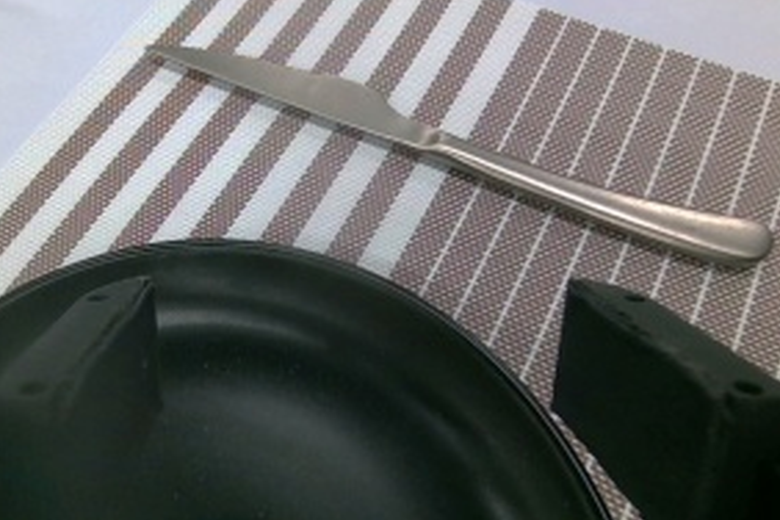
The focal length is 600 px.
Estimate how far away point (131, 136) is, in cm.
23.2
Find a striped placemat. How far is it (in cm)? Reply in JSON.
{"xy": [551, 73], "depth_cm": 22.8}
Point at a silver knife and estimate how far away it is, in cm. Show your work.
Position in the image: (438, 142)
Edges: (166, 44), (764, 253)
Size in the image = √((764 − 166)² + (253 − 44)²) = 633 px
Real size ≈ 22.6 cm
Distance from the camera = focal length × real size / size in the image = 600 × 22.6 / 633 = 21.4 cm
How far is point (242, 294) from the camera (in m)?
0.178
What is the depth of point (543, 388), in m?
0.177
